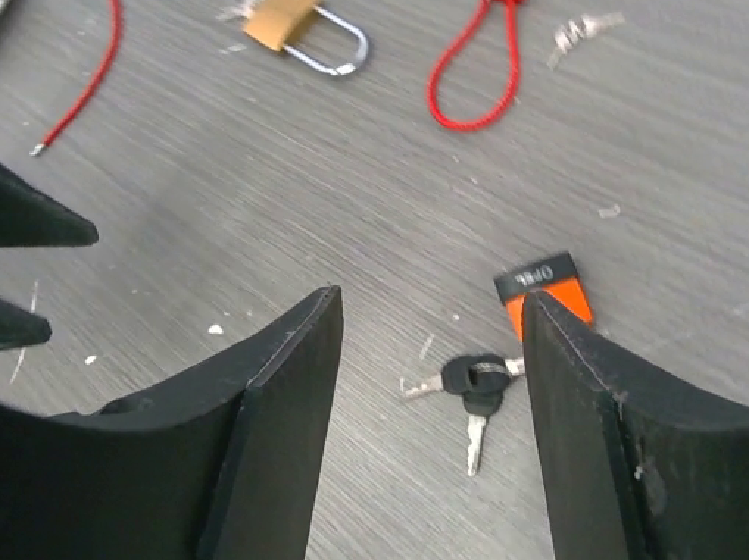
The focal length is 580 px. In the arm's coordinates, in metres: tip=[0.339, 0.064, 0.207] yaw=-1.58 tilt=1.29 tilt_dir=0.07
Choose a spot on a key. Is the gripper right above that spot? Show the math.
Key: pixel (481, 407)
Where the gripper would land: (524, 395)
Gap right in the picture ~ -0.023 m
Gap up in the picture ~ -0.006 m
Picture right, in the arm's axes = (cos(yaw), sin(yaw)) = (cos(-1.58), sin(-1.58)) = (-0.009, -1.000)
Picture up, in the arm's axes = (-sin(yaw), cos(yaw)) = (1.000, -0.009)
Move = gap right * picture right + gap up * picture up = -0.023 * (-0.009, -1.000) + (-0.006) * (1.000, -0.009) = (-0.006, 0.023) m
New position = tip + move = (0.339, 0.064) + (-0.006, 0.023) = (0.333, 0.087) m
Distance to move = sqrt((-0.006)**2 + 0.023**2) = 0.024 m
Lined up (within 0.02 m)? 0.024 >= 0.02, so no
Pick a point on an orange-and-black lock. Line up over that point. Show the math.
Orange-and-black lock: pixel (554, 275)
Where the gripper would land: (524, 395)
Gap right in the picture ~ 0.023 m
Gap up in the picture ~ 0.061 m
Picture right, in the arm's axes = (cos(yaw), sin(yaw)) = (cos(-1.58), sin(-1.58)) = (-0.009, -1.000)
Picture up, in the arm's axes = (-sin(yaw), cos(yaw)) = (1.000, -0.009)
Move = gap right * picture right + gap up * picture up = 0.023 * (-0.009, -1.000) + 0.061 * (1.000, -0.009) = (0.061, -0.024) m
New position = tip + move = (0.339, 0.064) + (0.061, -0.024) = (0.400, 0.040) m
Distance to move = sqrt(0.061**2 + (-0.024)**2) = 0.066 m
Already lined up (within 0.02 m)? 0.066 >= 0.02, so no
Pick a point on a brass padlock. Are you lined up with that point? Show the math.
Brass padlock: pixel (281, 18)
Where the gripper would land: (524, 395)
Gap right in the picture ~ -0.174 m
Gap up in the picture ~ 0.294 m
Picture right, in the arm's axes = (cos(yaw), sin(yaw)) = (cos(-1.58), sin(-1.58)) = (-0.009, -1.000)
Picture up, in the arm's axes = (-sin(yaw), cos(yaw)) = (1.000, -0.009)
Move = gap right * picture right + gap up * picture up = -0.174 * (-0.009, -1.000) + 0.294 * (1.000, -0.009) = (0.296, 0.171) m
New position = tip + move = (0.339, 0.064) + (0.296, 0.171) = (0.635, 0.235) m
Distance to move = sqrt(0.296**2 + 0.171**2) = 0.342 m
Lined up (within 0.02 m)? 0.342 >= 0.02, so no
